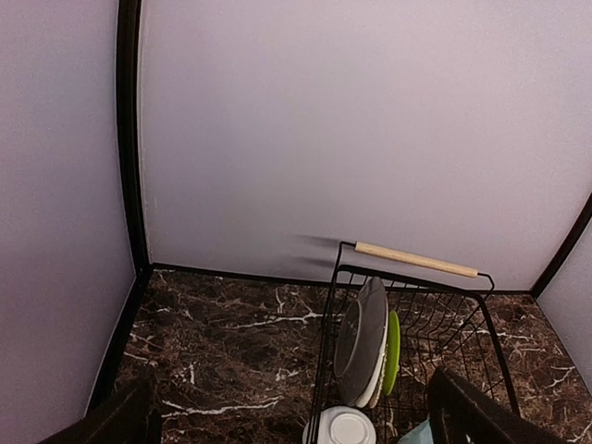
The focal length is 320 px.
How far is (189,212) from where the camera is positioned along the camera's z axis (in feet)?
2.090

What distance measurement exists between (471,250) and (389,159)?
0.362 meters

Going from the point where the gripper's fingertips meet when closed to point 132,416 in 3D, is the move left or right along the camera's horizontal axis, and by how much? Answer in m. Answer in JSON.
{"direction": "left", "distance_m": 0.047}

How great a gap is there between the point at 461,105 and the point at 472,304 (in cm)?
51.6

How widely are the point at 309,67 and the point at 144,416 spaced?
0.527 meters

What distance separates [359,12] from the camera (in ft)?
1.426

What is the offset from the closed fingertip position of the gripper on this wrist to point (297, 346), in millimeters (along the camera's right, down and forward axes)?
(14, 179, 478)

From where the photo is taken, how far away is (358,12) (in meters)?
0.435

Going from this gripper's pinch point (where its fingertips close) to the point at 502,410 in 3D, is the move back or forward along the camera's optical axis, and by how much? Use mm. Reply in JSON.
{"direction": "back", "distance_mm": 34}

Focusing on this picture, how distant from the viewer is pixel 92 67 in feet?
1.204

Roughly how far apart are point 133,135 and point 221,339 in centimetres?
41.0

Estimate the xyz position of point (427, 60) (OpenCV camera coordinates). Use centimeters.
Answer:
(24.9, -29.0, 47.8)

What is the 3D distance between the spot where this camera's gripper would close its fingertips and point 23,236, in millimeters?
359

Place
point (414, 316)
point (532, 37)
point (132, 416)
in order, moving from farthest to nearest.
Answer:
point (414, 316) > point (532, 37) > point (132, 416)

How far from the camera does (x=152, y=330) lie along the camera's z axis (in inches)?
21.17

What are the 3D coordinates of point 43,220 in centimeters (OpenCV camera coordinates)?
(-30.7, -0.3, 31.5)

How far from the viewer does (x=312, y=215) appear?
650mm

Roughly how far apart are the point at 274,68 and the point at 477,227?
1.935 ft

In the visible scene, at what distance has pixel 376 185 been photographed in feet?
2.023

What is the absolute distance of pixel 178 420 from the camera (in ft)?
1.342

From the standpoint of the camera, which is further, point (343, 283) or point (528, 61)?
point (343, 283)

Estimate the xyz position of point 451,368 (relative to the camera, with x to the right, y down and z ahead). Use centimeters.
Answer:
(34.5, 30.7, 56.1)

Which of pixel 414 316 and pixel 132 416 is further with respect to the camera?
pixel 414 316

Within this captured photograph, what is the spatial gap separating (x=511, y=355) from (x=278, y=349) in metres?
0.569

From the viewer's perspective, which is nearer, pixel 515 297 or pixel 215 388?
pixel 215 388

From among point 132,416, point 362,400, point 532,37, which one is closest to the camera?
point 132,416

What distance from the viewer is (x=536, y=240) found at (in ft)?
2.368
